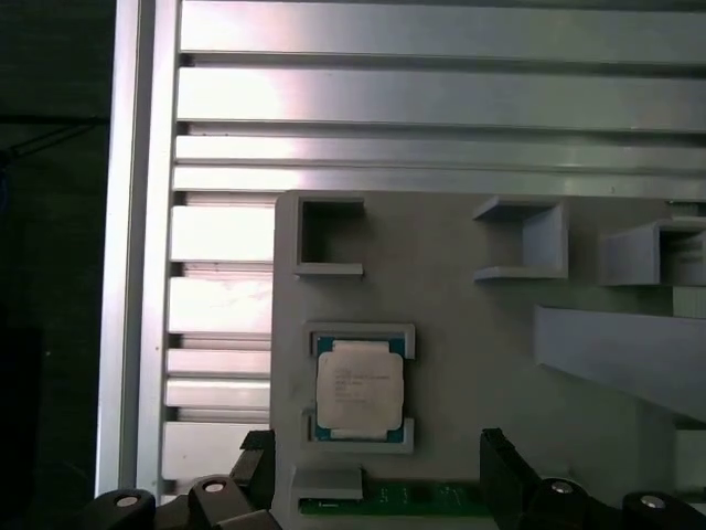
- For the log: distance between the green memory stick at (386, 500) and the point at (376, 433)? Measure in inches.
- My estimate is 1.2 in.
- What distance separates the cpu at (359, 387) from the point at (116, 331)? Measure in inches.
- Approximately 5.4 in.
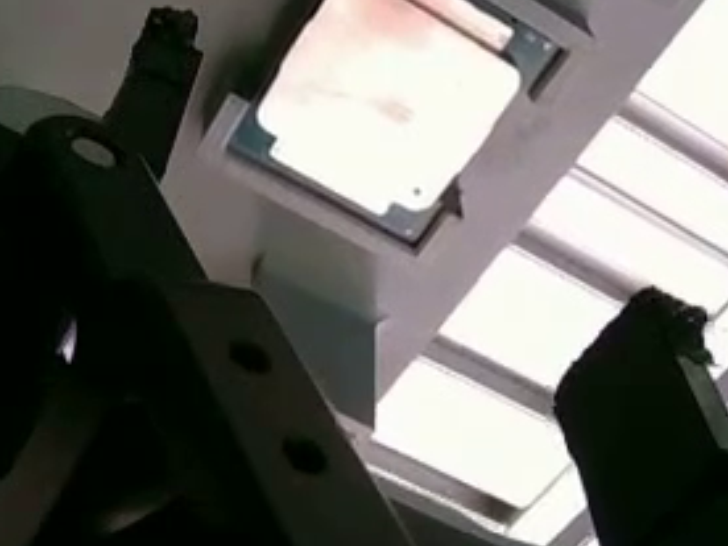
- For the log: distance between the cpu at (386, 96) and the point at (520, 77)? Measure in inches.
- My estimate is 1.1 in.
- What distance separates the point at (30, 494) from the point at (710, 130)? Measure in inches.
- Approximately 7.4 in.
